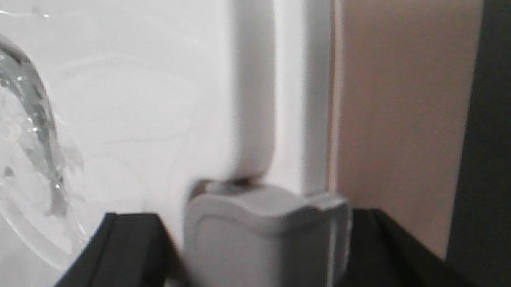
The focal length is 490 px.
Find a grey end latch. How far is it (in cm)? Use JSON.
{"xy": [267, 247], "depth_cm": 8.2}
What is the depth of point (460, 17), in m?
0.108
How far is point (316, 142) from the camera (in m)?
0.091
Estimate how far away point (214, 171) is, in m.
0.094
